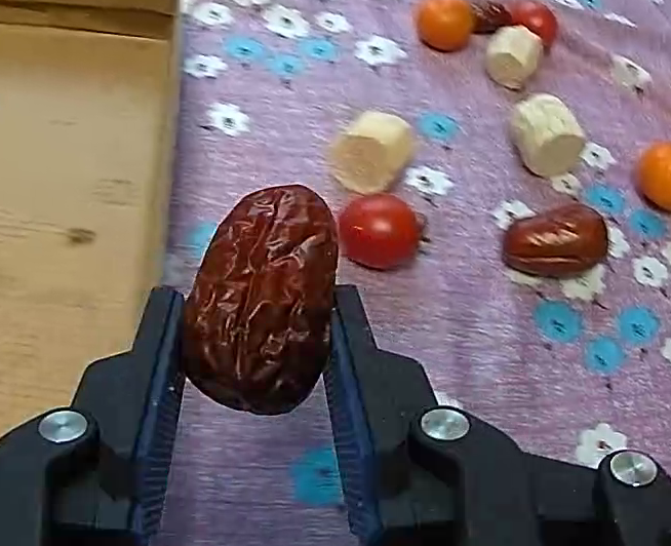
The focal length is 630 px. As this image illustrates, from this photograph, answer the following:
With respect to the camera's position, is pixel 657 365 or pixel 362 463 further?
pixel 657 365

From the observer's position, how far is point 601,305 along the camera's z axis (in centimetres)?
26.4

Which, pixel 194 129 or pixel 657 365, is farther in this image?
pixel 194 129

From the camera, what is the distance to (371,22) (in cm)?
34.8

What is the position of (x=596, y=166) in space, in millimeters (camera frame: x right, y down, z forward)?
(139, -50, 312)

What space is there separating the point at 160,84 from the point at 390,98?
11.7 centimetres

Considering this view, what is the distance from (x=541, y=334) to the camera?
0.252 metres

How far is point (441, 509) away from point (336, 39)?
30.5cm

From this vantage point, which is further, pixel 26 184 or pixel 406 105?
pixel 406 105

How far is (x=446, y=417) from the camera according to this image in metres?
0.088

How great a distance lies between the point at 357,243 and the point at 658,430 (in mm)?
150

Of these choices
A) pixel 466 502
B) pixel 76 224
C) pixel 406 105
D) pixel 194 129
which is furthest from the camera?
pixel 406 105

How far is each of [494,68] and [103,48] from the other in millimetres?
212

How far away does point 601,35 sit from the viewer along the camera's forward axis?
1.217 ft

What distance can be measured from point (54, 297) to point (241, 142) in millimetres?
114

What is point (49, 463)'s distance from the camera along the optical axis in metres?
0.074

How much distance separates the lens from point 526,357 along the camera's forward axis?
0.244 meters

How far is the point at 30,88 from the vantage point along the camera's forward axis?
270 millimetres

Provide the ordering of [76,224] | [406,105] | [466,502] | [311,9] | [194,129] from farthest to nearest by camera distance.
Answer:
1. [311,9]
2. [406,105]
3. [194,129]
4. [76,224]
5. [466,502]

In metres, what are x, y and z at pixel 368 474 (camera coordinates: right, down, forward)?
(0.005, 0.027, 0.081)

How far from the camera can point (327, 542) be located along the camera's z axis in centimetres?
19.5

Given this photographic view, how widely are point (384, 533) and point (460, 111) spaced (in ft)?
0.906

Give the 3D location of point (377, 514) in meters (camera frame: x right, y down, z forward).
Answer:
(0.006, 0.031, 0.076)
